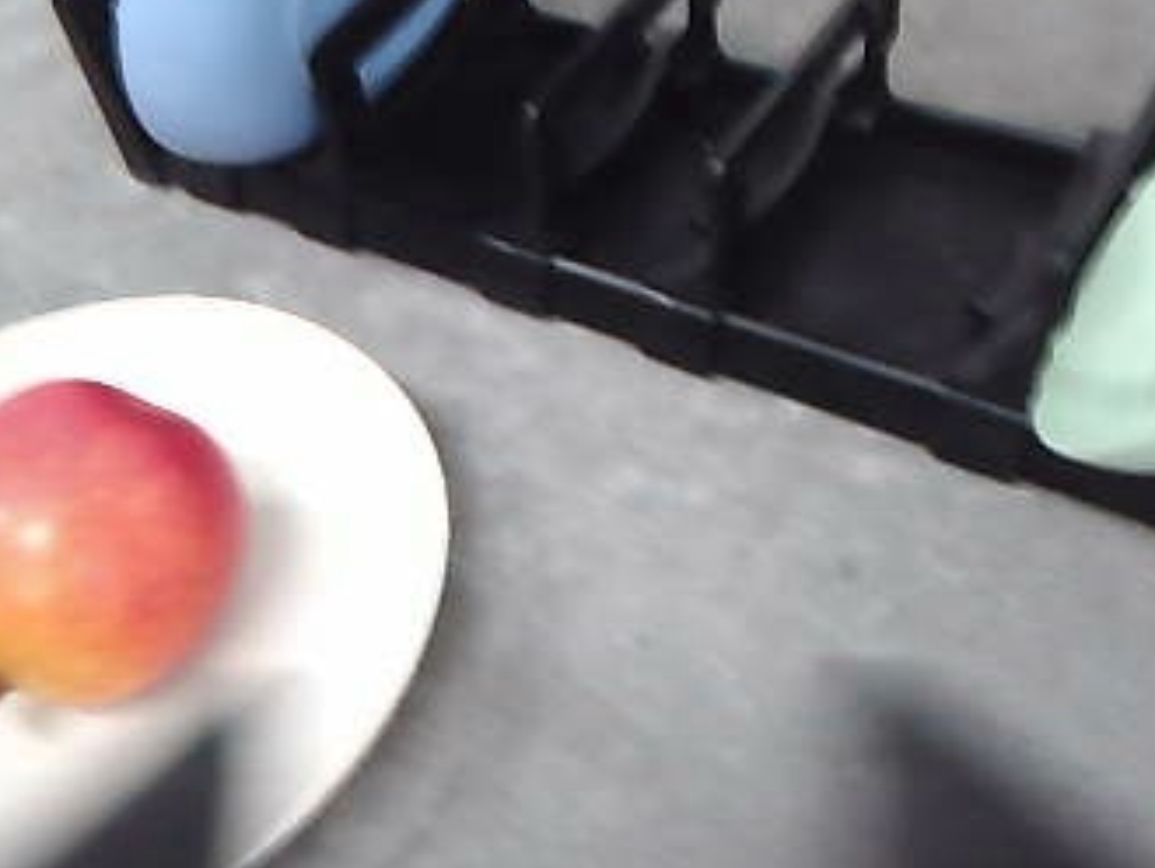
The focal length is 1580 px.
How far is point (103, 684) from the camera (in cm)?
37.6
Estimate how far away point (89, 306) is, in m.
0.477
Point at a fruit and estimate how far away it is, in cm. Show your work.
Location: (75, 526)
Edge pixels: (55, 382), (96, 701)
Span in pixels = sqrt((96 - 55)**2 + (701 - 382)**2) = 322 px
Physical span ~ 7.7 cm
Depth = focal length * physical span / span in pixels = 1580 * 7.7 / 322 = 37.8 cm
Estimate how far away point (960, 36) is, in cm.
54.5
